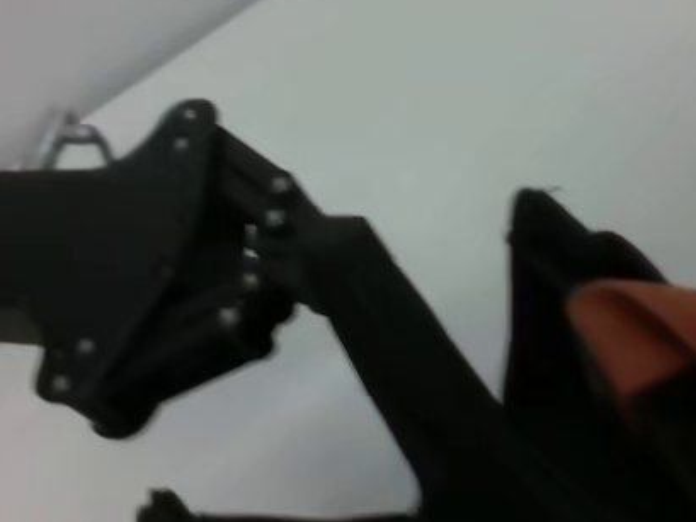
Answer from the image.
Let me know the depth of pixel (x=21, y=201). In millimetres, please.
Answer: Around 248 mm
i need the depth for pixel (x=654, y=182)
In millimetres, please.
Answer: Around 488 mm
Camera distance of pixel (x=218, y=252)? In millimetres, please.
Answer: Around 226 mm
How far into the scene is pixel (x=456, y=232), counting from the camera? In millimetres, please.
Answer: Around 517 mm
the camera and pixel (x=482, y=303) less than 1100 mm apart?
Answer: Yes
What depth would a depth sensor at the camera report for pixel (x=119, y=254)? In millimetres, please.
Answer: Around 227 mm
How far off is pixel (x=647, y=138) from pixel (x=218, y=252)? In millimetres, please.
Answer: Around 340 mm
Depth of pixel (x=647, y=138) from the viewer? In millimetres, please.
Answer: Around 509 mm
